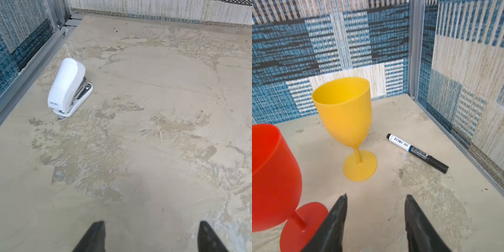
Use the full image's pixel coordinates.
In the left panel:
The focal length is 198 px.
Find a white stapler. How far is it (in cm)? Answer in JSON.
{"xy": [67, 86], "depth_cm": 21.9}
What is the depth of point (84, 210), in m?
0.17
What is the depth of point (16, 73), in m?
0.36
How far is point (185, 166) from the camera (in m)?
0.20
